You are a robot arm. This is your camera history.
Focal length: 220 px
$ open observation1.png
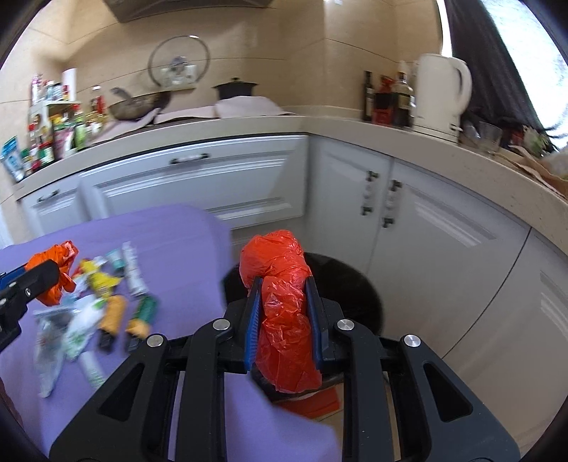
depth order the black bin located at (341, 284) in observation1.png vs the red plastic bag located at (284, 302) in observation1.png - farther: The black bin.
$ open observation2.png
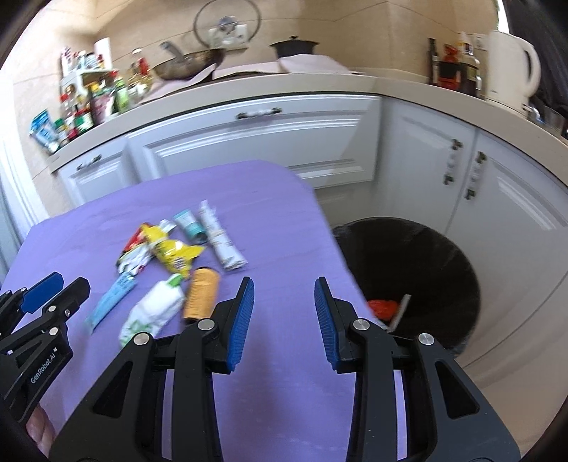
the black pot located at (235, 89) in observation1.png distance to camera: 77 cm.
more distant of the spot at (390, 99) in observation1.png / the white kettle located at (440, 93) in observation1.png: The spot at (390, 99) in observation1.png.
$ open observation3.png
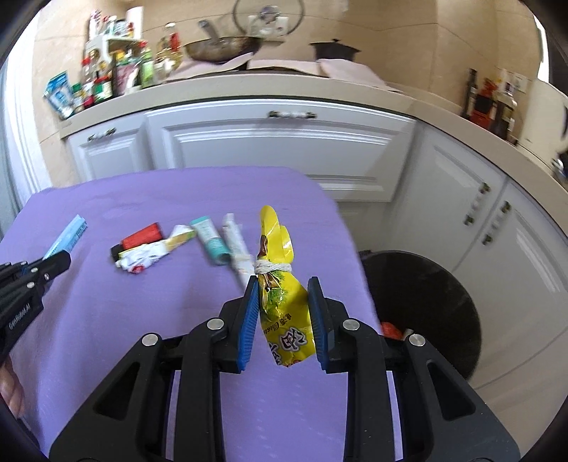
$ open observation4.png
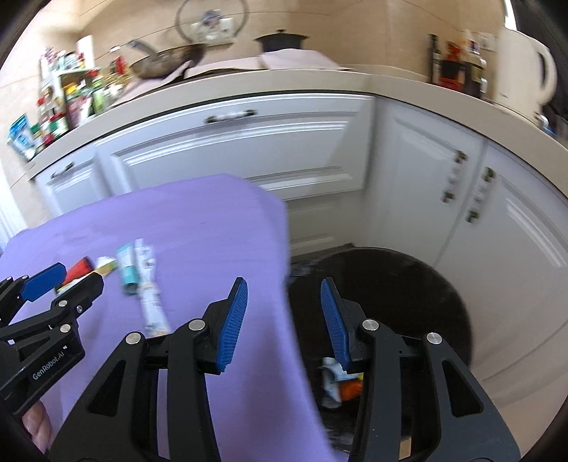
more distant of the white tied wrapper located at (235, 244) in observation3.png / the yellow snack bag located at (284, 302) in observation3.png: The white tied wrapper.
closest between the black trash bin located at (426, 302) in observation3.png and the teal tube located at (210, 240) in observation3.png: The teal tube.
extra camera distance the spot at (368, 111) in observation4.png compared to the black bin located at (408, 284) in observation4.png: 22 cm.
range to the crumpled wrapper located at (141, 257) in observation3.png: 19 cm.
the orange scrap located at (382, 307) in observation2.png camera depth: 40 cm.
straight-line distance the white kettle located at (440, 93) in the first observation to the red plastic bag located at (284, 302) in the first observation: 66 cm.
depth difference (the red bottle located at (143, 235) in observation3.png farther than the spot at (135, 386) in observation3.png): 17 cm.
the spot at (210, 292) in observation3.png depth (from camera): 19 cm.
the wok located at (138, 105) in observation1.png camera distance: 59 cm.
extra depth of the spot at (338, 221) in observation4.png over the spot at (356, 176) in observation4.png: 16 cm.
